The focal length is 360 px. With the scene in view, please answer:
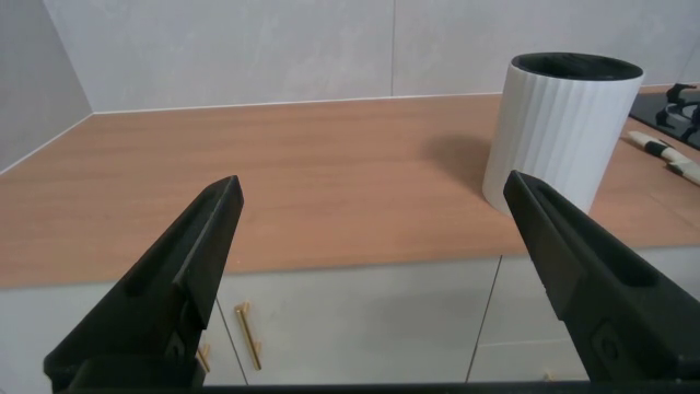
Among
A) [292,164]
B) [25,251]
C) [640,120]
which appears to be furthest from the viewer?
[640,120]

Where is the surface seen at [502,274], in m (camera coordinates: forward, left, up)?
(0.487, -0.208, -0.100)

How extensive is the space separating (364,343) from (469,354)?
0.193 meters

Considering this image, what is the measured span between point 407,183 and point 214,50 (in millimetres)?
597

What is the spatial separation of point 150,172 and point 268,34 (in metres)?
0.429

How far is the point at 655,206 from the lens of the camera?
1.683 ft

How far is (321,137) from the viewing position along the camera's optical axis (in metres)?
0.735

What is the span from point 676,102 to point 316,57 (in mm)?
829

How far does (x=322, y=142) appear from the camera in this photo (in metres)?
0.715

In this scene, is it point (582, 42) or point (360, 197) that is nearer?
point (360, 197)

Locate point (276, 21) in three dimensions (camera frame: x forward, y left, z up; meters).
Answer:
(0.820, 0.173, 0.417)

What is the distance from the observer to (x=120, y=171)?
64.1cm

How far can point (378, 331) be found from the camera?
0.551 meters

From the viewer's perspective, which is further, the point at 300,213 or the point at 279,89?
the point at 279,89

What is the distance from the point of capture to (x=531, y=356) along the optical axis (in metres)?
0.630

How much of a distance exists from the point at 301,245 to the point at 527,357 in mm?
473

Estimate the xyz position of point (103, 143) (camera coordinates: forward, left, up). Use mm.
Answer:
(742, 523, 121)

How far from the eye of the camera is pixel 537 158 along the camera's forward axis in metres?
0.427

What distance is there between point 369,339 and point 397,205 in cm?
22.2

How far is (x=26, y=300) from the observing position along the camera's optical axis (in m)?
0.469

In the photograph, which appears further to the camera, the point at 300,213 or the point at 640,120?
the point at 640,120

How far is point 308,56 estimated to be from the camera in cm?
86.8

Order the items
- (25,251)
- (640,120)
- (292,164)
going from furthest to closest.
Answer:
(640,120)
(292,164)
(25,251)
